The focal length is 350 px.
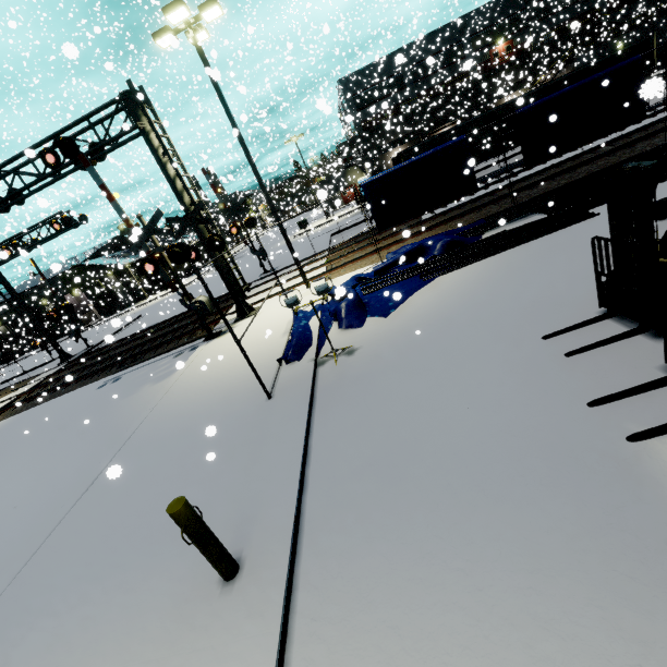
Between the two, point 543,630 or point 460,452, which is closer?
point 543,630

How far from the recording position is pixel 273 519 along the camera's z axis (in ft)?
14.4

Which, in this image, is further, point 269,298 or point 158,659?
point 269,298

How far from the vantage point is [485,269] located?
935 cm

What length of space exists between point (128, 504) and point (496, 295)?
27.4ft

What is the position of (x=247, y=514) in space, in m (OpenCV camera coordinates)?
(-1.15, 2.45, 4.65)

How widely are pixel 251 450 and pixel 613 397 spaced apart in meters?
5.22

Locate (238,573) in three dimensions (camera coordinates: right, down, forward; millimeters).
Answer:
(-1083, 2730, 3899)

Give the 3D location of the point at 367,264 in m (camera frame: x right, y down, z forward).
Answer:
(1.48, -2.98, 15.16)

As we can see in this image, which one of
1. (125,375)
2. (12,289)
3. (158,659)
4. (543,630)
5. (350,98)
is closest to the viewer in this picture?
(543,630)

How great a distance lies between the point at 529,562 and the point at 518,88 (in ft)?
193

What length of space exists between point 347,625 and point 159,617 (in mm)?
2215

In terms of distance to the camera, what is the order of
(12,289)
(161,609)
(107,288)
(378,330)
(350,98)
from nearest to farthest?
(161,609)
(378,330)
(12,289)
(350,98)
(107,288)

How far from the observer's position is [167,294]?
46189 millimetres

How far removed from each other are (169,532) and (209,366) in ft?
21.5

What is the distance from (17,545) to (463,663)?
28.0ft

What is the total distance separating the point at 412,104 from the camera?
47.7 meters

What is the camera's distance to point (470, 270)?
31.9ft

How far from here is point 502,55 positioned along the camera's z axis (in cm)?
4570

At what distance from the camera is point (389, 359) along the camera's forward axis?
718 centimetres

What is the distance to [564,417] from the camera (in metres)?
4.21

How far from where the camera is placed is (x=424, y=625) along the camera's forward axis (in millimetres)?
2916

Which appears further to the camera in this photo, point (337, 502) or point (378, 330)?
point (378, 330)
